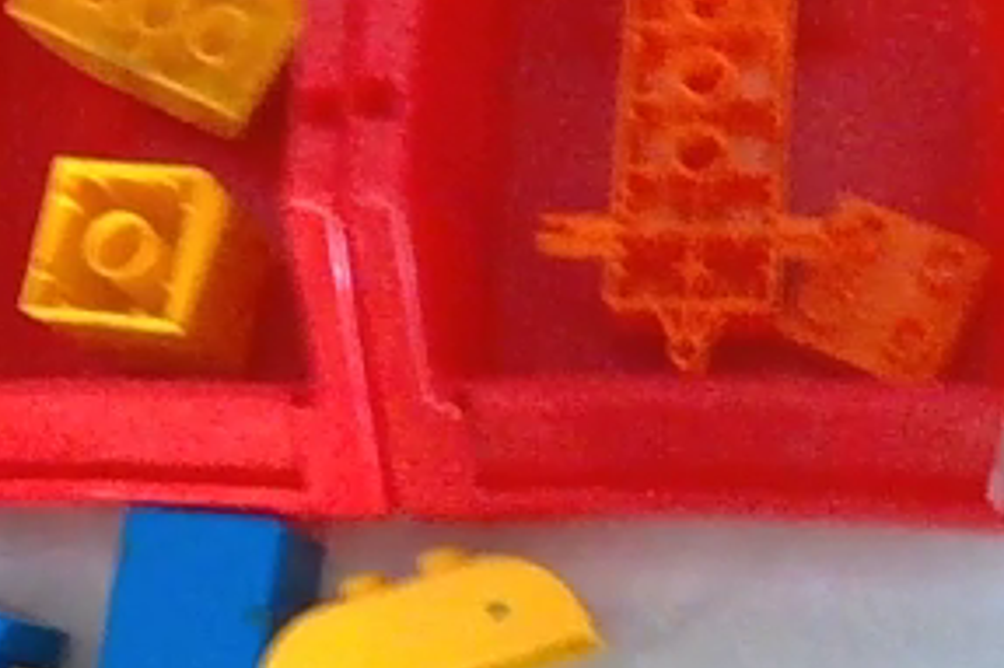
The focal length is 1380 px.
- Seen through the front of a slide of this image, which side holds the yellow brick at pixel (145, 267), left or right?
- left
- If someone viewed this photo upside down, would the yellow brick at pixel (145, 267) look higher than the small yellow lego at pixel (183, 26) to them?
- yes
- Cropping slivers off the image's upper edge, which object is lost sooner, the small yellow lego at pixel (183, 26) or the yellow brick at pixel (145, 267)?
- the small yellow lego
